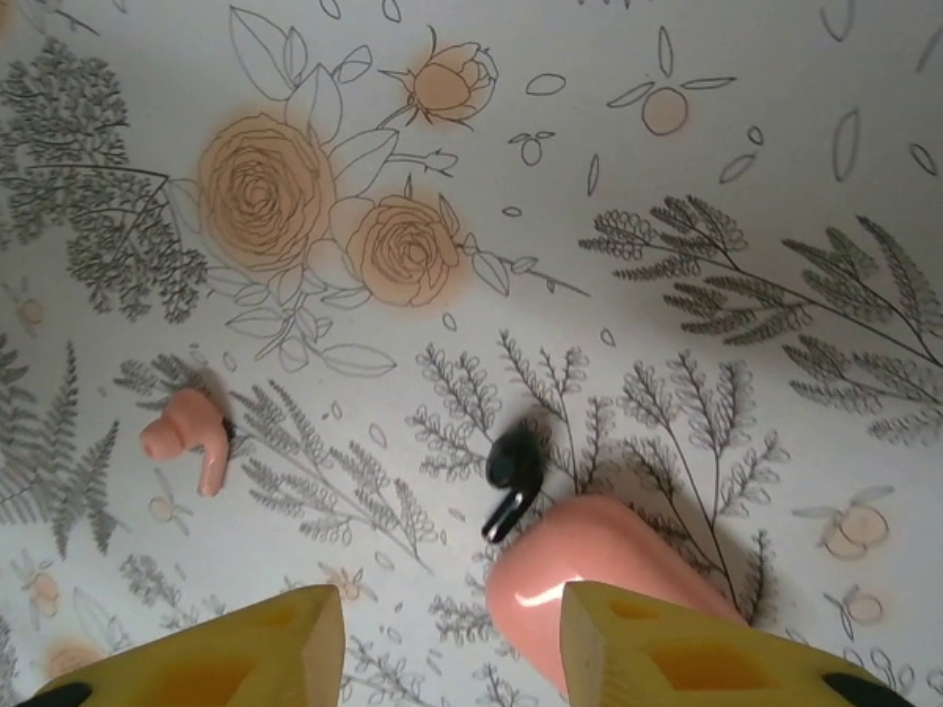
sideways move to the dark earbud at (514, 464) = 15 millimetres right
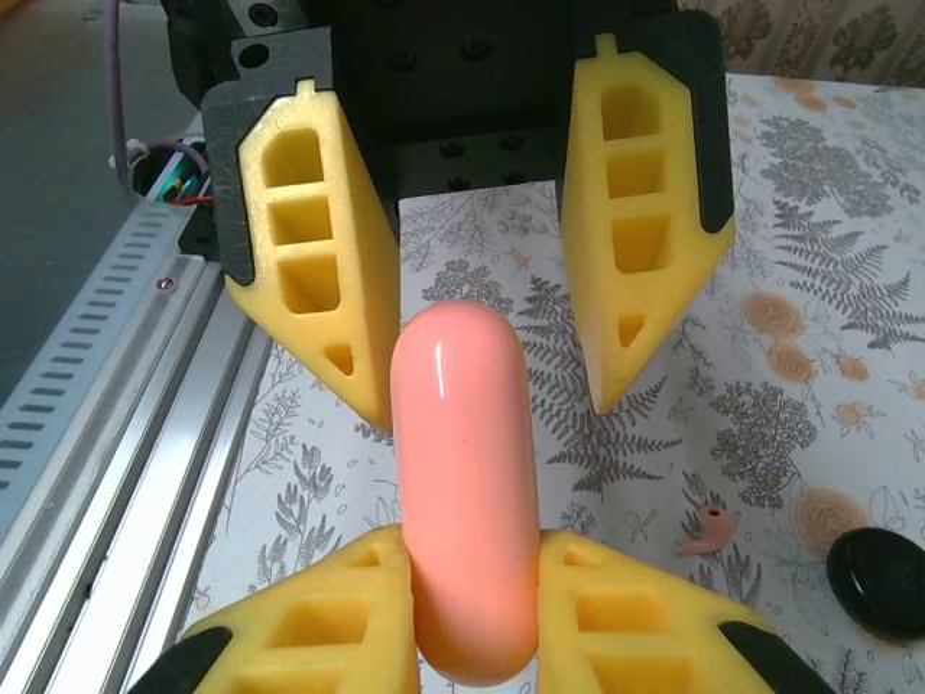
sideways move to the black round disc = 185 millimetres right
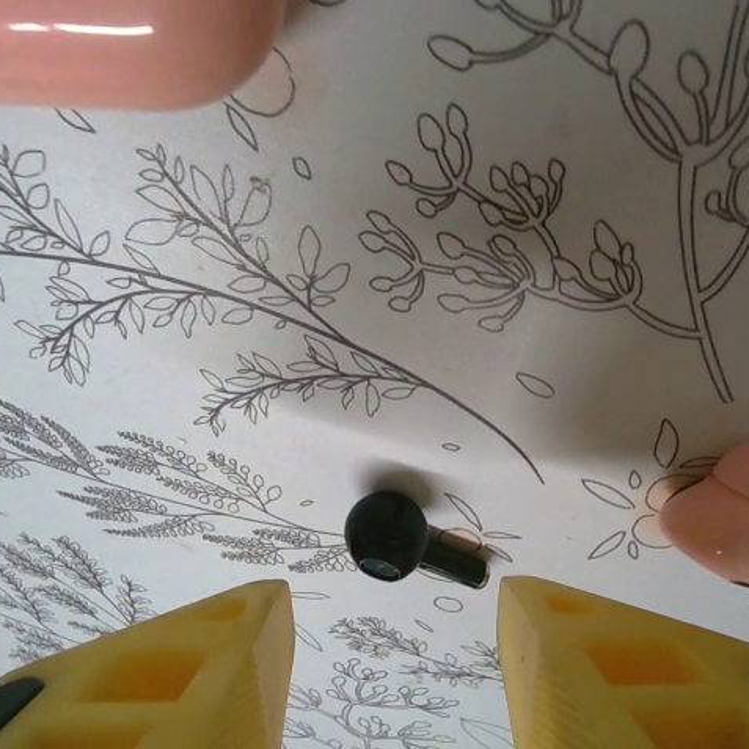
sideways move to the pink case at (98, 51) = 29 millimetres left
